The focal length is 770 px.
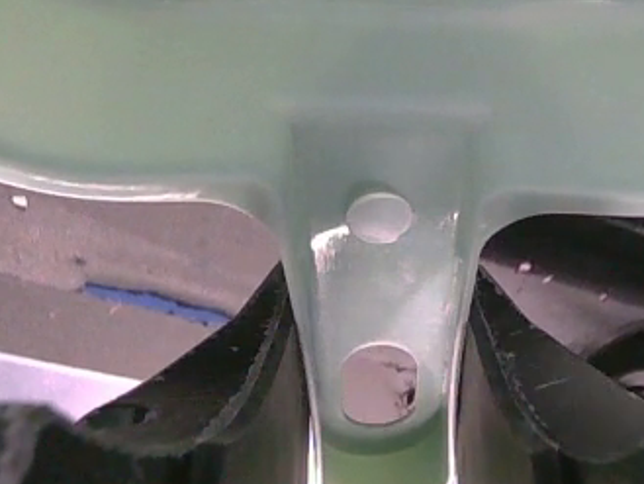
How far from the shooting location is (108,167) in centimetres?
9.3

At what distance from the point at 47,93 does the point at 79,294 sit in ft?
0.360

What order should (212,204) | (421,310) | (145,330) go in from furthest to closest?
(145,330) > (212,204) > (421,310)

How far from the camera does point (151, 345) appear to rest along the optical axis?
0.220m

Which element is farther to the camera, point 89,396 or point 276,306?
point 89,396

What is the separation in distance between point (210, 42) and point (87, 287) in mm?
109

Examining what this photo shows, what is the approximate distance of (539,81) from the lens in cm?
9.6

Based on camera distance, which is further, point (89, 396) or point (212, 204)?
point (89, 396)

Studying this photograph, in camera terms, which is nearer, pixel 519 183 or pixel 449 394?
pixel 519 183

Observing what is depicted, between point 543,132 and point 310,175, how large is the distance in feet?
0.099

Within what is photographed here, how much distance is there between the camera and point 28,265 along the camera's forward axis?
0.610 feet

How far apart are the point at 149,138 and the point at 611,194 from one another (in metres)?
0.057

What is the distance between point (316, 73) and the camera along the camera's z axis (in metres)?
0.098

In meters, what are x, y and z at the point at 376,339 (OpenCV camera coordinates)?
(0.008, 0.014, 0.113)

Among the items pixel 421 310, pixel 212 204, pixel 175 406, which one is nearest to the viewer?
pixel 175 406

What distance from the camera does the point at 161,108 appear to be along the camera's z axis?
0.097 meters

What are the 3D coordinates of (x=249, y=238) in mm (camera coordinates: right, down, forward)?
(-15, -1, 169)

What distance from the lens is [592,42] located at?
9.6 centimetres

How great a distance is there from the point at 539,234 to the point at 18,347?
5.99 inches

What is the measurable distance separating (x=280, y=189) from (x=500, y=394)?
0.036m

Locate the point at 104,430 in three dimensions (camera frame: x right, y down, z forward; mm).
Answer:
(-20, 17, 73)

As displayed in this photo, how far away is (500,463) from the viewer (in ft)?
0.228

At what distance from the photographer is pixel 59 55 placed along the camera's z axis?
0.097 m
